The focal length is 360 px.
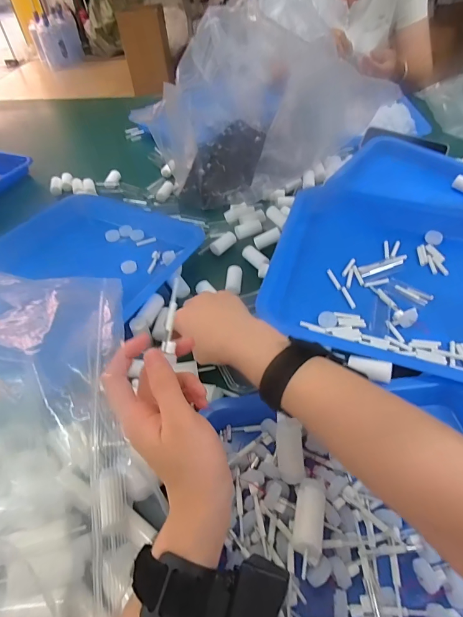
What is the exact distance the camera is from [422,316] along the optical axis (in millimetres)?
420

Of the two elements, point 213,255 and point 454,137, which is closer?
point 213,255

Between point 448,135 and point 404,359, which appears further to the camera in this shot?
point 448,135

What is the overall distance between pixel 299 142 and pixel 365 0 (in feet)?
2.29

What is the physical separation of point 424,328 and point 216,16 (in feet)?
1.75

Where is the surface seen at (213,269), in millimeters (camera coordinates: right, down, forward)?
(-26, -57, 516)

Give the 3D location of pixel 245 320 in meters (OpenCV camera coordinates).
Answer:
(0.013, 0.011, 0.329)

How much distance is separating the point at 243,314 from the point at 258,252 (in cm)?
21.2

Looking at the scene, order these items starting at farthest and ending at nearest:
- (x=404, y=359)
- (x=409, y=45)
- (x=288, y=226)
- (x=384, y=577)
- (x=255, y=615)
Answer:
(x=409, y=45), (x=288, y=226), (x=404, y=359), (x=384, y=577), (x=255, y=615)

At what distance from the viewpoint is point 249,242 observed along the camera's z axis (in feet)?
1.79

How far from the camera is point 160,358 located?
0.845 feet

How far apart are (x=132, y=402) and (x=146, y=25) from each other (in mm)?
2843

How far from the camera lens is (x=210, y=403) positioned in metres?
0.36

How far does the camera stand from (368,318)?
41.6 centimetres

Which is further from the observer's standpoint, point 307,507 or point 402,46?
point 402,46

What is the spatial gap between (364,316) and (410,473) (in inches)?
9.37

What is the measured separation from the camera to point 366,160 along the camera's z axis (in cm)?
61.7

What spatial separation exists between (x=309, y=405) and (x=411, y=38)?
116.2cm

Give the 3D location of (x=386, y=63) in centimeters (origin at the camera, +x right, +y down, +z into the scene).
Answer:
(35.3, -55.8, 81.3)

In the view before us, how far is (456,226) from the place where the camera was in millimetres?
501

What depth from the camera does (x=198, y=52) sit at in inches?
21.42

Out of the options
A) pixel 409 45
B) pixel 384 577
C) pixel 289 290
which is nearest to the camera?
pixel 384 577

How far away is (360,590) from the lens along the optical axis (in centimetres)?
25.8
